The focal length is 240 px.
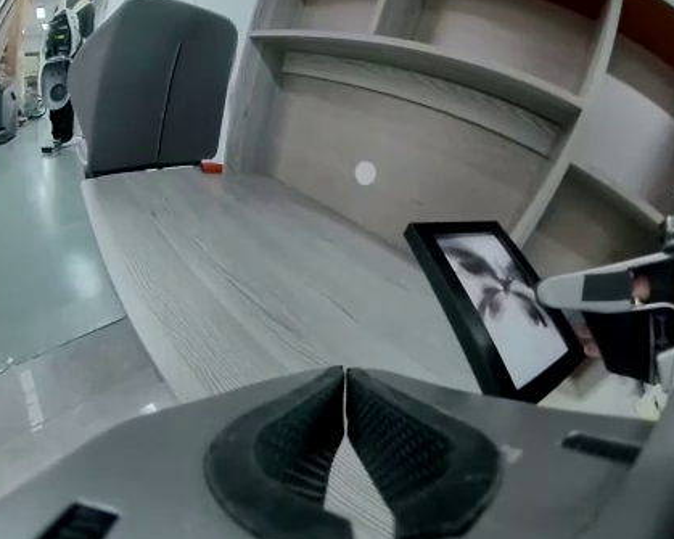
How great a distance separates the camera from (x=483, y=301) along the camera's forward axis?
0.513 ft

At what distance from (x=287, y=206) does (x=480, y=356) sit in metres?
0.460

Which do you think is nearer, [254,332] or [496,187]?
[254,332]

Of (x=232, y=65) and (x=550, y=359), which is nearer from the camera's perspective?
(x=550, y=359)

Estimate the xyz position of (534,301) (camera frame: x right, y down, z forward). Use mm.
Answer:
(161, 29, 165)

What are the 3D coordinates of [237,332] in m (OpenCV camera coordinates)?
(-0.099, 0.064, 0.231)

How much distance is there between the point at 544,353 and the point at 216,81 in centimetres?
80.4

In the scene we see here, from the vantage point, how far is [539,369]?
5.19 inches

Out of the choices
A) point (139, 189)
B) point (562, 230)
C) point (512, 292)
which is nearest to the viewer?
point (512, 292)

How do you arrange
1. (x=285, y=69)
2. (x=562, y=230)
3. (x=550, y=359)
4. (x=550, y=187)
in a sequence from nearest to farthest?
(x=550, y=359) < (x=550, y=187) < (x=562, y=230) < (x=285, y=69)

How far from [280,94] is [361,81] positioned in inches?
9.29

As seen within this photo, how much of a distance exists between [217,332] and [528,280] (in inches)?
11.46

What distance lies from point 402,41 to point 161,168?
66.7 cm

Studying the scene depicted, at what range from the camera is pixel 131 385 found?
0.671 m

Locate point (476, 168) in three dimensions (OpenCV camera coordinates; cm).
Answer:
(24.3, -17.3, 36.2)

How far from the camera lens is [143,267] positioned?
24.9cm

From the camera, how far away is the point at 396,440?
0.243ft

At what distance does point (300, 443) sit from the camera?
0.076 m

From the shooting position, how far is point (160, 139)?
1.623ft

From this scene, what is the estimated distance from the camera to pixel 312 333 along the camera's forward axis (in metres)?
0.259

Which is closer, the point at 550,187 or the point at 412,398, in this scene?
the point at 412,398

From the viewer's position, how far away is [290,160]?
579 mm

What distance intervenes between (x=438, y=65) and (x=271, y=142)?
1.512ft
